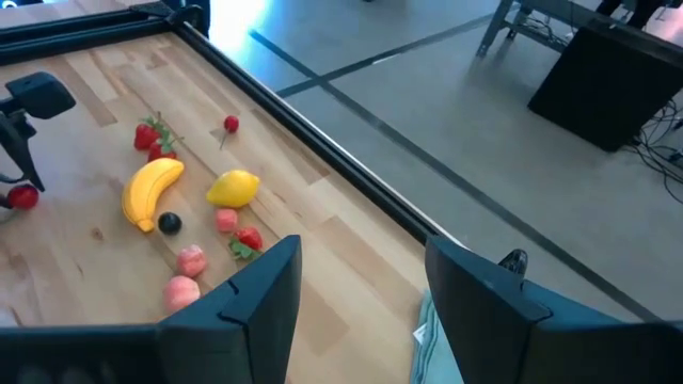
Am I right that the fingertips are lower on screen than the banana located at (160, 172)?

Yes

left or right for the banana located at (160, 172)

Left

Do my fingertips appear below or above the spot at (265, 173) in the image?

Below

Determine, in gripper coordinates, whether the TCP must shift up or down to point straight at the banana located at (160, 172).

Down

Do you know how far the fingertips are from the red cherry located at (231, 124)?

42.9 centimeters

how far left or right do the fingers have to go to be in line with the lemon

13.4 centimeters to the left

